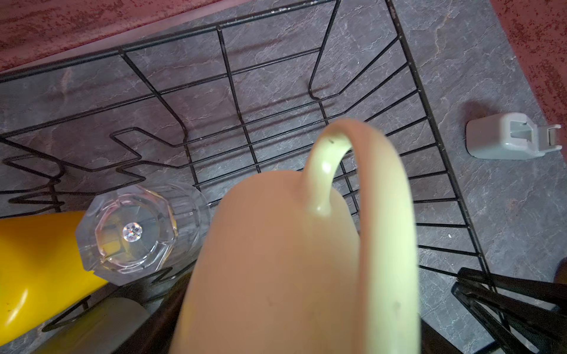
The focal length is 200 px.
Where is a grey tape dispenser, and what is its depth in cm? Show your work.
Location: (506, 138)
Opposite edges: (513, 112), (513, 160)
Size in pixels = 160 - 112 = 48 px
Real size ≈ 7.2 cm
Distance = focal length * real size / size in pixels = 200 * 7.2 / 48 = 30.0 cm
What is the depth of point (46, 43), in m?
0.25
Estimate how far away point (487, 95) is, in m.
0.34
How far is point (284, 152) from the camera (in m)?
0.28
